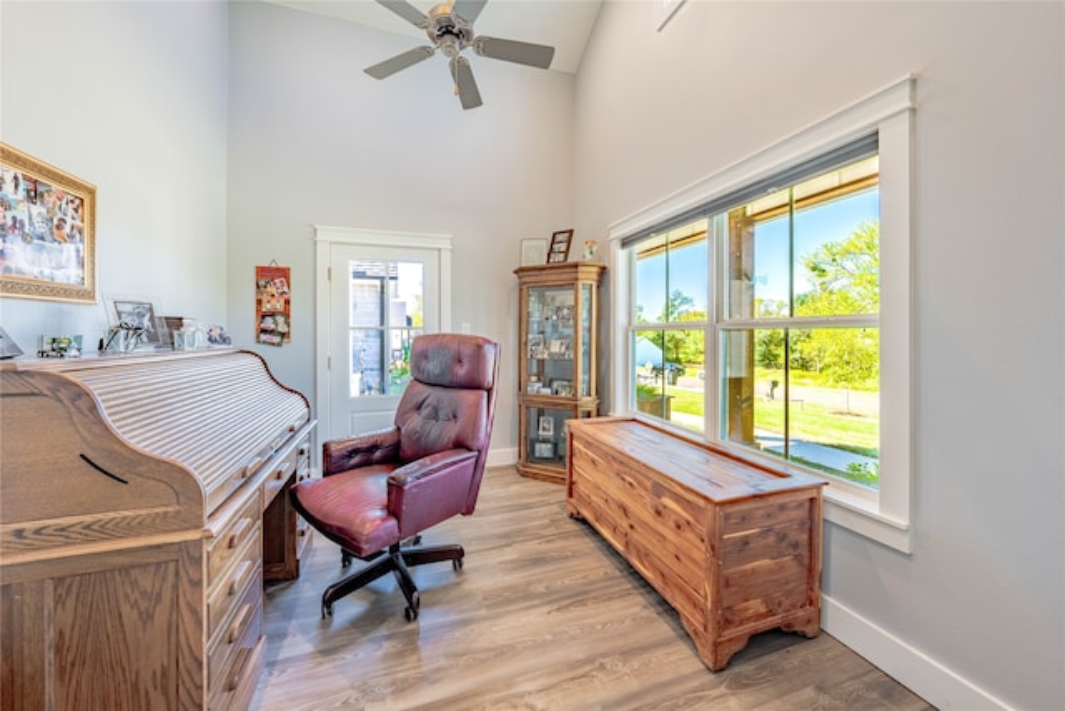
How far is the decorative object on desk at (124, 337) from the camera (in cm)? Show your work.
Opposite edges: (101, 339), (142, 339)
Actual size ~ 18.2 cm
Apparent size = 142 - 101 = 41 px
Focal length ~ 410 px
Depth = focal length * actual size / apparent size = 410 * 18.2 / 41 = 182.0 cm
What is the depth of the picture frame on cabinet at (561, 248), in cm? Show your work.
Opposite edges: (563, 229), (556, 263)
Actual size ~ 31.7 cm
Apparent size = sqrt((563 - 556)**2 + (263 - 229)**2) = 35 px
Depth = focal length * actual size / apparent size = 410 * 31.7 / 35 = 371.3 cm
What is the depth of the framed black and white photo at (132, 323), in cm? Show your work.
Opposite edges: (104, 340), (169, 339)
Actual size ~ 31.1 cm
Apparent size = sqrt((169 - 104)**2 + (340 - 339)**2) = 65 px
Depth = focal length * actual size / apparent size = 410 * 31.1 / 65 = 196.2 cm
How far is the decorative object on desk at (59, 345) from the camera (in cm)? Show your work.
Opposite edges: (38, 348), (82, 348)
Actual size ~ 14.8 cm
Apparent size = 82 - 38 = 44 px
Depth = focal length * actual size / apparent size = 410 * 14.8 / 44 = 137.9 cm
